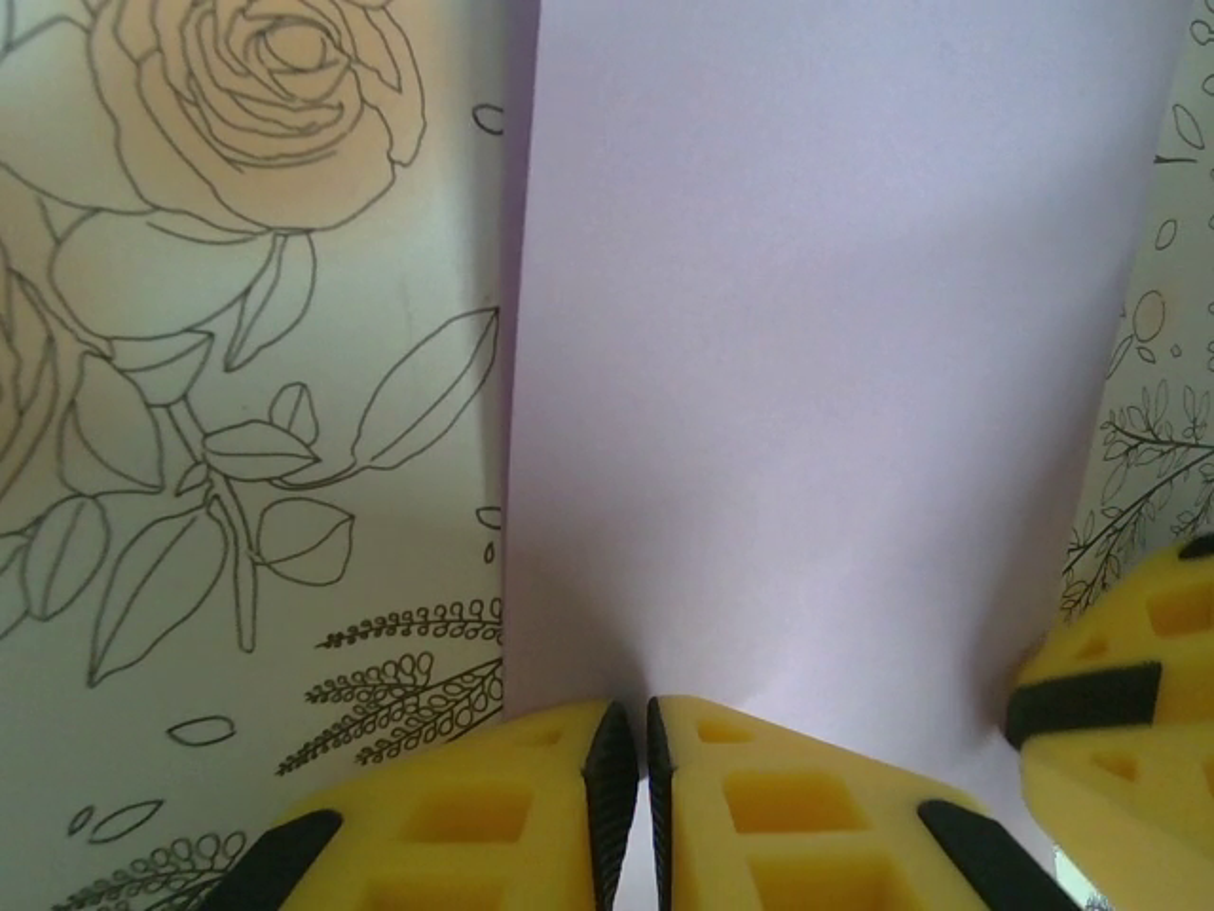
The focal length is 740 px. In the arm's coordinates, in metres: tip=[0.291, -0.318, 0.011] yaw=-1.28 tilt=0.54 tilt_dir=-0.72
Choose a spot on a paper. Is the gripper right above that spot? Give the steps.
Paper: pixel (831, 236)
Going straight down, the gripper lands at: (627, 727)
Offset right in the picture ~ 0.029 m
Offset up in the picture ~ 0.060 m
Picture right, in the arm's axes = (cos(yaw), sin(yaw)) = (cos(-1.28), sin(-1.28)) = (0.287, -0.958)
Picture up, in the arm's axes = (-sin(yaw), cos(yaw)) = (0.958, 0.287)
Move = offset right * picture right + offset up * picture up = 0.029 * (0.287, -0.958) + 0.060 * (0.958, 0.287) = (0.066, -0.011) m
New position = tip + move = (0.291, -0.318) + (0.066, -0.011) = (0.357, -0.329) m
Length of the move = sqrt(0.066**2 + (-0.011)**2) = 0.067 m
Lined up (within 0.02 m)? 0.067 >= 0.02, so no
